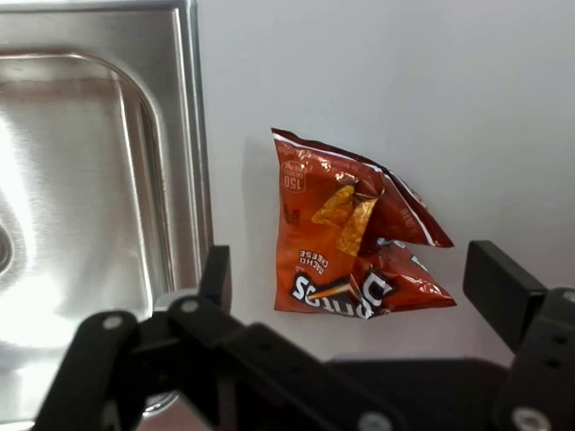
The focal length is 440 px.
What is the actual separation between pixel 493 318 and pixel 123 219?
1.165 feet

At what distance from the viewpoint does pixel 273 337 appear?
0.311 feet

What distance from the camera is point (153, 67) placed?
275 mm

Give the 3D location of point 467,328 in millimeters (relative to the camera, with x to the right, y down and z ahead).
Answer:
(170, 107, 426)

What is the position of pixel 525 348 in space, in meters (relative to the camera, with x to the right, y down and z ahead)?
(0.048, 0.027, 0.092)

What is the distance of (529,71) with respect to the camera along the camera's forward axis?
0.338 meters

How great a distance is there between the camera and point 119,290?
44.7cm

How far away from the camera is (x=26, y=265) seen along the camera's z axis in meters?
0.423

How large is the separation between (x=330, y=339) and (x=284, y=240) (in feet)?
0.484

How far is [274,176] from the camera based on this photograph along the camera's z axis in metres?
0.334

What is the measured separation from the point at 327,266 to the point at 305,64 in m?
0.142

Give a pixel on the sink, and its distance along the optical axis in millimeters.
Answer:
(183, 149), 297 millimeters

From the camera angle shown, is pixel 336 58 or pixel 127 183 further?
pixel 127 183

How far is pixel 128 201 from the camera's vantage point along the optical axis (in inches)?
16.16

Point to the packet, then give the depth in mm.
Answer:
(322, 239), 294 mm

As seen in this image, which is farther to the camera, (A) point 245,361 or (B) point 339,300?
(B) point 339,300

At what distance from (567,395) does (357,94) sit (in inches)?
10.81

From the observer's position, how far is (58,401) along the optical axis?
8.1cm

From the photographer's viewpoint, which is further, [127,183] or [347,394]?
[127,183]
